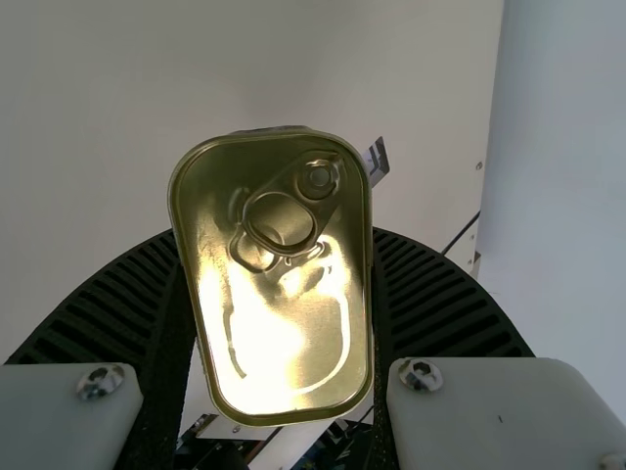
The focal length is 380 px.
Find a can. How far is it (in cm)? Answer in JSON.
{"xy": [270, 206], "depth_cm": 10.6}
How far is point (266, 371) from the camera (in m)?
0.116
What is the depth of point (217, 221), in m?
0.105
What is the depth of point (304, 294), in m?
0.112
